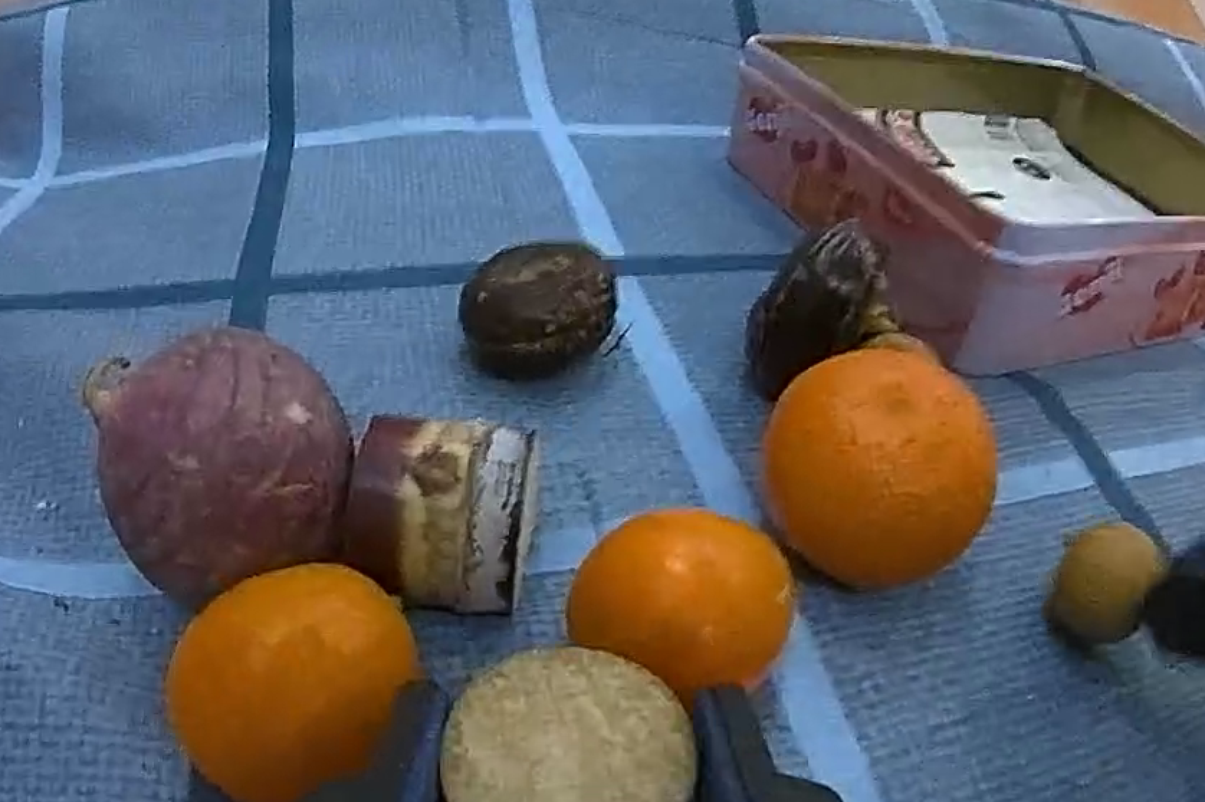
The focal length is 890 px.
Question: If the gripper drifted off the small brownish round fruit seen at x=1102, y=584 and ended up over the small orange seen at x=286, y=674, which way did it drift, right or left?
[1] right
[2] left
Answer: [2] left

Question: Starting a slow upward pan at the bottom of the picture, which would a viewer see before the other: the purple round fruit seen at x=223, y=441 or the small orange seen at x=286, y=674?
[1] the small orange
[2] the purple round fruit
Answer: [1] the small orange

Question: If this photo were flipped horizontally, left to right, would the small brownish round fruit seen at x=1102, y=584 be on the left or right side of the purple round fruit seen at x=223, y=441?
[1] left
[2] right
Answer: [1] left

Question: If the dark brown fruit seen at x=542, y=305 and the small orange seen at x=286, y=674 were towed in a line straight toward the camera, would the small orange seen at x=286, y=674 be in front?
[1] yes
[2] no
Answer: [1] yes

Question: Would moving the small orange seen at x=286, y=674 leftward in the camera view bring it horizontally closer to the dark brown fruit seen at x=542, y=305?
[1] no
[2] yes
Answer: [1] no

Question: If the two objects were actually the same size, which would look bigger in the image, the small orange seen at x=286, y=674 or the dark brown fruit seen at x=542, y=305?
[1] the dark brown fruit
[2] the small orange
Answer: [2] the small orange

